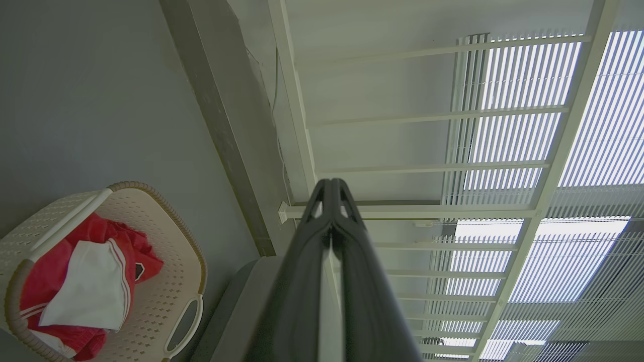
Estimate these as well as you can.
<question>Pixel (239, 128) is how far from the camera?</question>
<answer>74.7 centimetres</answer>
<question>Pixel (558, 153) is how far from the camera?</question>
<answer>73.9 centimetres</answer>
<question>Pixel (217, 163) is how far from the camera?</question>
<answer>74.9 centimetres</answer>
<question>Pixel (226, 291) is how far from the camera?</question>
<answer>70.7 centimetres</answer>
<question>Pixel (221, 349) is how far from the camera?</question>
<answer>54.6 centimetres</answer>
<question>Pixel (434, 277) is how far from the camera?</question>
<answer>114.7 centimetres</answer>
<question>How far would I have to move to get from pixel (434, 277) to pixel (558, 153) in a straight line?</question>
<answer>72.4 centimetres</answer>
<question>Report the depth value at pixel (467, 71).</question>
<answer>76.5 centimetres</answer>
